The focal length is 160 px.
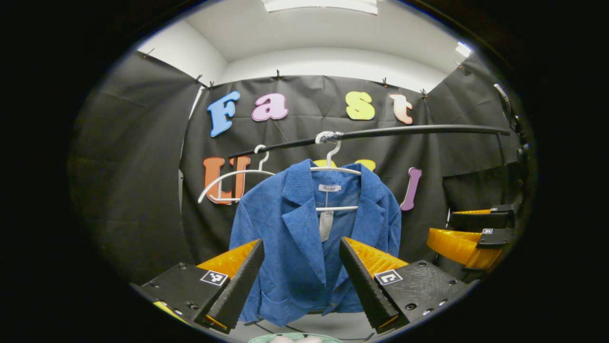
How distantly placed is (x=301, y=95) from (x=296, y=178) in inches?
30.38

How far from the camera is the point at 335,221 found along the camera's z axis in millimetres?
316

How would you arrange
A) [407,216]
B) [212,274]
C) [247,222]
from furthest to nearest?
[407,216] → [247,222] → [212,274]

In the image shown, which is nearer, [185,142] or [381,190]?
[381,190]

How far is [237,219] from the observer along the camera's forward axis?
0.269 meters

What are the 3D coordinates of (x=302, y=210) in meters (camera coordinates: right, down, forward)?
(-0.002, 0.073, 0.266)

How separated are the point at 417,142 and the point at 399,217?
71.2 centimetres

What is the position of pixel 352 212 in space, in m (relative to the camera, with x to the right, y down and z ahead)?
(0.107, 0.094, 0.312)

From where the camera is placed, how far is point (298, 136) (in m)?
0.770

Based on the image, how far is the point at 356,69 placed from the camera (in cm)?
128.5

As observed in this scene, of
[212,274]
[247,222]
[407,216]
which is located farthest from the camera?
[407,216]

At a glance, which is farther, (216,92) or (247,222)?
(216,92)

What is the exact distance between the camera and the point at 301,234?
24.9 centimetres

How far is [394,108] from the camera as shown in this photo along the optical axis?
30.67 inches

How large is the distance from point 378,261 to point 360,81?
115.6cm

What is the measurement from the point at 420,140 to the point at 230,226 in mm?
1255

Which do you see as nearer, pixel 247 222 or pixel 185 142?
pixel 247 222

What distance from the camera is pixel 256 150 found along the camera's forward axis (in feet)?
1.417

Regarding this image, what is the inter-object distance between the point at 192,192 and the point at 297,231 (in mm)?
796

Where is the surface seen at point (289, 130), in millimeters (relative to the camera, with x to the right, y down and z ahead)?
(-75, -264, 778)

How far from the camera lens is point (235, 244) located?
0.835ft

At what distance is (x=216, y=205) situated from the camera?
720 mm
